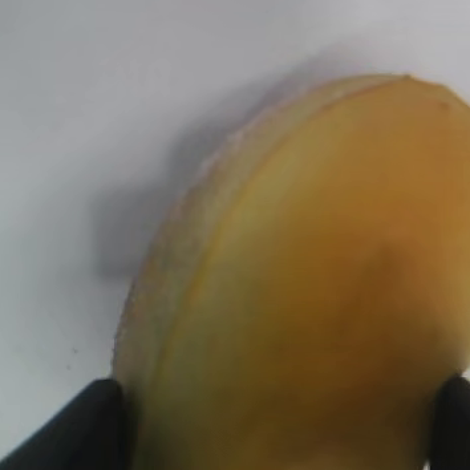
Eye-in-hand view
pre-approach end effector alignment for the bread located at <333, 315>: right 8 mm, then up 28 mm
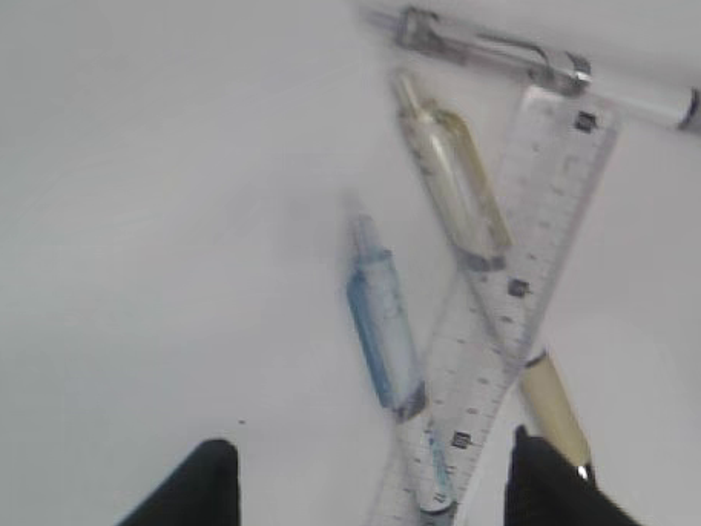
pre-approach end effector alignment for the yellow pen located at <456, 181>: right 24 mm, then up 26 mm
